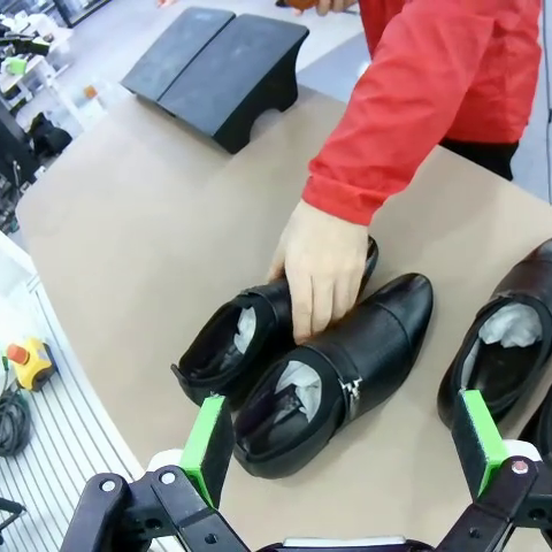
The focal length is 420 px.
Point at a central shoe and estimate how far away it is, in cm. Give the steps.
Location: (248, 332)
Opposite edges: (190, 399), (289, 292)
Span in the image = √((289 − 190)² + (399 − 292)²) = 146 px
Actual span ≈ 15.0 cm
Depth = focal length × actual span / span in the image = 420 × 15.0 / 146 = 43.2 cm
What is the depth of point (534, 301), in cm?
35.1
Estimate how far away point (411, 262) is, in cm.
50.3
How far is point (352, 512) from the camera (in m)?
0.381
